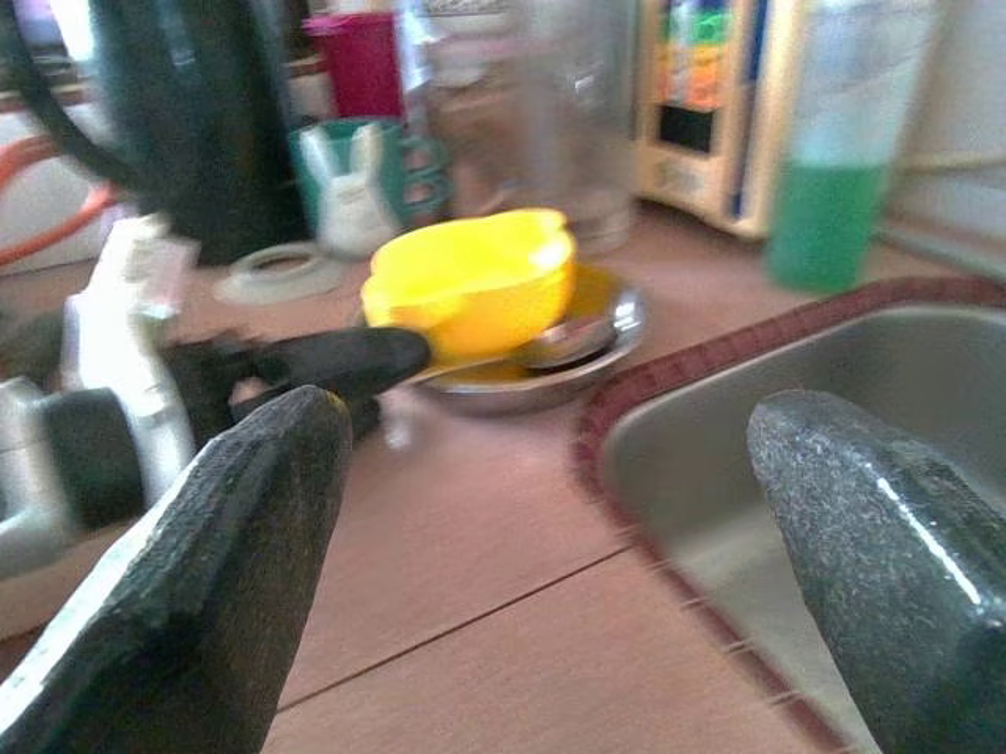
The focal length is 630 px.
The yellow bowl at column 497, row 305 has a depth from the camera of 31.1 centimetres.
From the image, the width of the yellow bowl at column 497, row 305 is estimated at 10.9 centimetres.
